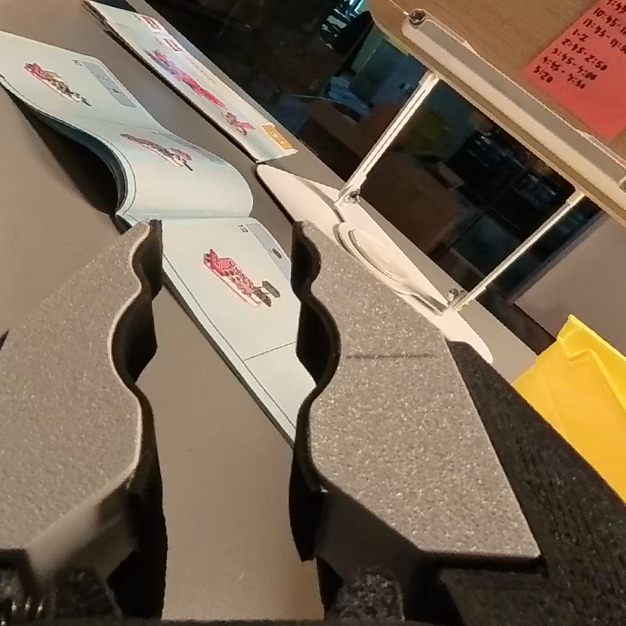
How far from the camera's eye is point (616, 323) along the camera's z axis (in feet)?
12.831

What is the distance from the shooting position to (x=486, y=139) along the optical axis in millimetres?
4132

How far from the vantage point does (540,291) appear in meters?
3.999

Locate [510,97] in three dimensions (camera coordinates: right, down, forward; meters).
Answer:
(0.132, -0.152, 0.409)

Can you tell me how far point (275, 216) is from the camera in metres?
0.435

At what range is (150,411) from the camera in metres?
0.202

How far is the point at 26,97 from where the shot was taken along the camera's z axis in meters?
0.305

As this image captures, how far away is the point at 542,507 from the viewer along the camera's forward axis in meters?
0.074

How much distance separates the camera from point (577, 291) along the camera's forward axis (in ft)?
12.879

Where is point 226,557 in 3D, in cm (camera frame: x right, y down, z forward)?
(-3.0, 7.9, 18.8)

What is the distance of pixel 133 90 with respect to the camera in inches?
16.90
